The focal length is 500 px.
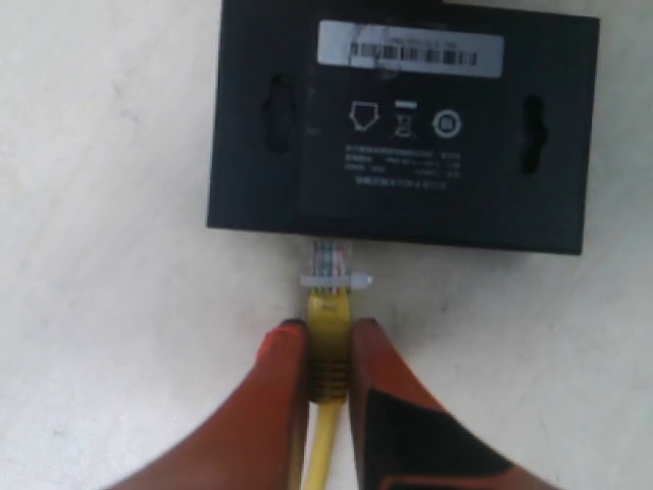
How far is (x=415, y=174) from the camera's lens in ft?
0.336

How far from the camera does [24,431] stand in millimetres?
126

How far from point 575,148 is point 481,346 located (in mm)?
55

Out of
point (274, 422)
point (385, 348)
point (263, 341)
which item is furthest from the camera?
point (263, 341)

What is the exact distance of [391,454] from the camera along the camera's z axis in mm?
67

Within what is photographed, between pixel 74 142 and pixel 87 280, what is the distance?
0.114ft

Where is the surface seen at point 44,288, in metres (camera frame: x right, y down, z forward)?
(-0.070, 0.017, 0.127)

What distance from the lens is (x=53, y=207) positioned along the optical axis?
127 millimetres

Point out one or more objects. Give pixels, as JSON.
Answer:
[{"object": "clear plug", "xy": [329, 268]}]

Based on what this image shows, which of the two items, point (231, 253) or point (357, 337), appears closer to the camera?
point (357, 337)

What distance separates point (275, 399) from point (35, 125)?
0.095 metres

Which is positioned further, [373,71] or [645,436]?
[645,436]

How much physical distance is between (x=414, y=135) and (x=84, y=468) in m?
0.114

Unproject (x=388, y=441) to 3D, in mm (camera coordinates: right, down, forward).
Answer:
(9, 31, 70)

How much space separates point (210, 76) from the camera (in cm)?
12.9

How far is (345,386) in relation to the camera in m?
0.113

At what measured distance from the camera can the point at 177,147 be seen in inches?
5.05

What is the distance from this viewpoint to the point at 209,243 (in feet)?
0.421
